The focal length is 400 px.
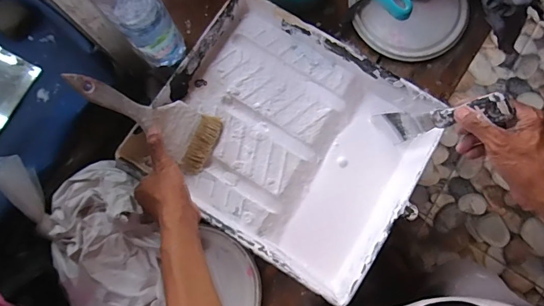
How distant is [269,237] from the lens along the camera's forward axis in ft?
1.79

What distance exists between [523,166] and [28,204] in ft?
1.91

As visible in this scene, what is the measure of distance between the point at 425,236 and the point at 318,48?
0.92m

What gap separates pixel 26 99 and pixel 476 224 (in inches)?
49.59

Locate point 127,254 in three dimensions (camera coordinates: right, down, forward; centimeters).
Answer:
(-19.3, 13.5, 54.4)

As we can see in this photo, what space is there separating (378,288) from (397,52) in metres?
0.80

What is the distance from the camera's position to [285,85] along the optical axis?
57.0 centimetres

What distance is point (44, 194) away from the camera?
1.801 ft

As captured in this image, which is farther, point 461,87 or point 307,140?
point 461,87

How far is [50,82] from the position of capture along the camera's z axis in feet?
1.93

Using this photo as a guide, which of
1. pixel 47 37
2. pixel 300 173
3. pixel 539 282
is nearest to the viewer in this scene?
pixel 300 173

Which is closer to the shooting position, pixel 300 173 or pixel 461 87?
pixel 300 173

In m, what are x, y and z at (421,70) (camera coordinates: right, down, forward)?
(0.230, -0.127, 0.605)

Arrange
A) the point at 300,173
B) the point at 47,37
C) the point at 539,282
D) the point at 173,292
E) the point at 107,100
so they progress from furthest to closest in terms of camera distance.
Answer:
the point at 539,282 → the point at 47,37 → the point at 300,173 → the point at 107,100 → the point at 173,292

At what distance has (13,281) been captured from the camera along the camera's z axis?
1.703ft

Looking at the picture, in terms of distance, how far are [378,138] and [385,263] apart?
74.4 centimetres

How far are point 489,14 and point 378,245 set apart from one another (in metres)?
0.40

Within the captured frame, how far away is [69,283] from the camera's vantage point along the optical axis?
54.2 centimetres

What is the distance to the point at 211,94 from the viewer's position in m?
0.56

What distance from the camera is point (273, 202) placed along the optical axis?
0.55m

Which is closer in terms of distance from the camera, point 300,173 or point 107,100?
point 107,100

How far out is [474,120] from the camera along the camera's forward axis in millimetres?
400

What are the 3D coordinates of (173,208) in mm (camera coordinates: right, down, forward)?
(-109, 61, 450)
